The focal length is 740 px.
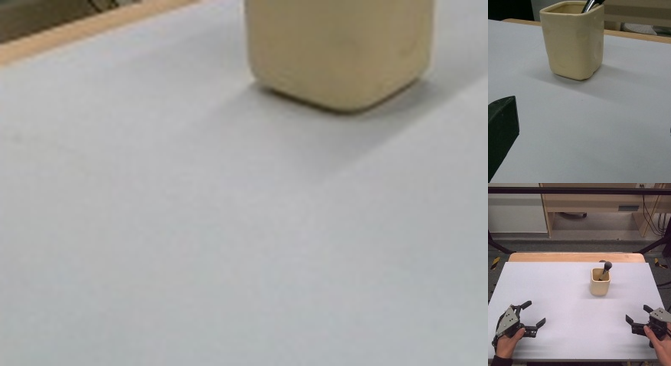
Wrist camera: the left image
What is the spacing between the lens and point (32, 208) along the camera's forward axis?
1.024 feet

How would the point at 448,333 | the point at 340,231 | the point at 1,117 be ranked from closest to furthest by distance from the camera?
the point at 448,333
the point at 340,231
the point at 1,117

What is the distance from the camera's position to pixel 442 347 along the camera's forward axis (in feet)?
0.764

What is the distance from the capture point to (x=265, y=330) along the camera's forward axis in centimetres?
24.2

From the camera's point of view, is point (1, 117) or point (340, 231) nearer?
point (340, 231)

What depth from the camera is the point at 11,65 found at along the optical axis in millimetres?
460

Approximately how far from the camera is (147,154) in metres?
0.350

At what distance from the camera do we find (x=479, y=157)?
0.332 m

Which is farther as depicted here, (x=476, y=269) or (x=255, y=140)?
(x=255, y=140)

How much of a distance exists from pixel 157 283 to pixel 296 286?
4.9 cm

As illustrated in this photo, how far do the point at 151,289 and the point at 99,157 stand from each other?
0.106m

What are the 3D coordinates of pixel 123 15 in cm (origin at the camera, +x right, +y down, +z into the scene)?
(-10.0, -13.9, 59.6)

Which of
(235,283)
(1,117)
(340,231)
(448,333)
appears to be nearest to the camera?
(448,333)

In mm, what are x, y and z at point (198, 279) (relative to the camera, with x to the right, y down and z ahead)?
(-16, 34, 266)

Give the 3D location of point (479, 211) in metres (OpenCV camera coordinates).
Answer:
(0.093, 0.011, 0.294)

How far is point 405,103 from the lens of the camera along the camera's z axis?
388 millimetres

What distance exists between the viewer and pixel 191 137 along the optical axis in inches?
14.24

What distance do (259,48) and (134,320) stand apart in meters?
0.185

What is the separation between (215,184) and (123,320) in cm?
9.0

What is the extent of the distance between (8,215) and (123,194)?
0.048 m

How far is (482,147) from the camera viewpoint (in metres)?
0.340

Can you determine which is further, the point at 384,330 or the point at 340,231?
the point at 340,231

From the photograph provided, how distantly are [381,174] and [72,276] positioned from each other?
13.8 centimetres
